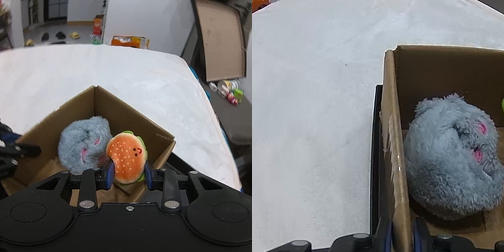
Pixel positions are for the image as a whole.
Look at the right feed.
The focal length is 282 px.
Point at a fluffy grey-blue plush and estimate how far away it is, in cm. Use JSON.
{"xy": [454, 165], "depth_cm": 17.9}
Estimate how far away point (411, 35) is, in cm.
40.5
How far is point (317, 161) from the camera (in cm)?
26.7
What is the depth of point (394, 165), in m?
0.14
